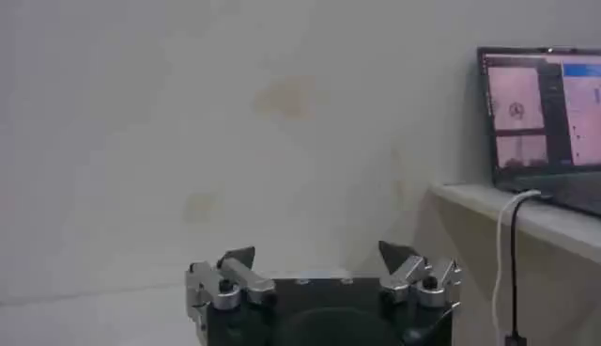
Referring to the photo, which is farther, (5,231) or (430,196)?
(430,196)

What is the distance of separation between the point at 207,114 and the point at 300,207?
235mm

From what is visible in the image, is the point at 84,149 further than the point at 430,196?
No

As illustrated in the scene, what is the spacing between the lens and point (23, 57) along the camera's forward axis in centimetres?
44.5

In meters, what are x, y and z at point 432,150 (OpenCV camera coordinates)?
(0.262, -0.053, 0.616)

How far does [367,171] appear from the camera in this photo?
0.59m

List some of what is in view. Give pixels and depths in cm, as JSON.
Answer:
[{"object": "laptop", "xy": [540, 117], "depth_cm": 58.8}]

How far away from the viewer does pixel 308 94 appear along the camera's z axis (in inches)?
21.35

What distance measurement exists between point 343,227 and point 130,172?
39.5 centimetres

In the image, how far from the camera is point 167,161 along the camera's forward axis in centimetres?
51.5

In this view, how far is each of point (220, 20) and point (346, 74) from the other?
0.758 feet

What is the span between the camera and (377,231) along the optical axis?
624 millimetres

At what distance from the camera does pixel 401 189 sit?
0.62m

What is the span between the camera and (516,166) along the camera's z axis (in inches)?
22.74

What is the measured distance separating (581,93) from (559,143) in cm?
11.3

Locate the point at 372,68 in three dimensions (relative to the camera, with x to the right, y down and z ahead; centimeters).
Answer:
(12.7, -19.9, 55.6)

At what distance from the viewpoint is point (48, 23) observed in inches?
17.47

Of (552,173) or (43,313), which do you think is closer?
(43,313)
